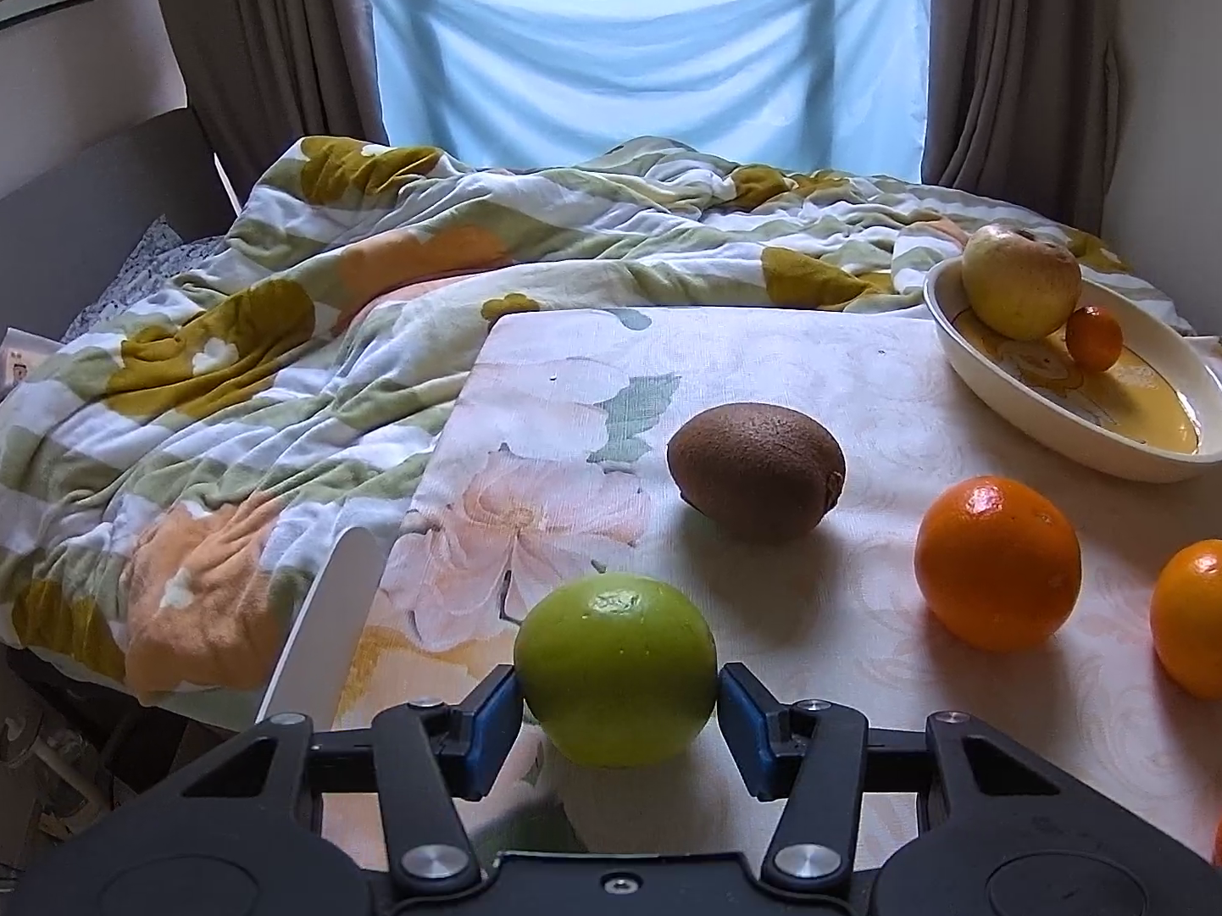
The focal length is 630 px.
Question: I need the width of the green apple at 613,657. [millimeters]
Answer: 44 millimeters.

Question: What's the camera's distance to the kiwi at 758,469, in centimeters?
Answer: 19.5 centimeters.

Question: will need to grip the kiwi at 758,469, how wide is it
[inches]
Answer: 2.2 inches.

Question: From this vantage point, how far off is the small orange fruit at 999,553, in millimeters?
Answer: 158 millimeters.

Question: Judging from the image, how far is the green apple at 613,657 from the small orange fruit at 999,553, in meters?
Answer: 0.115 meters.

